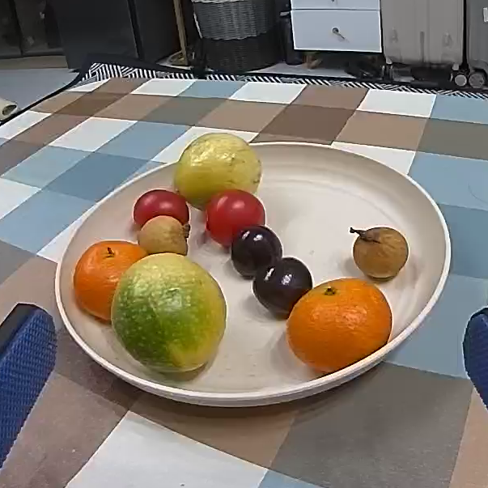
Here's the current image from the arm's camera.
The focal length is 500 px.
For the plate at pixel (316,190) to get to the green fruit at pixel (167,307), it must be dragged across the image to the left.
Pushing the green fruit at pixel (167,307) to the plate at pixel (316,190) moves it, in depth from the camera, farther
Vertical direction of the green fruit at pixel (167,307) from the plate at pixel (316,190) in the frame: down
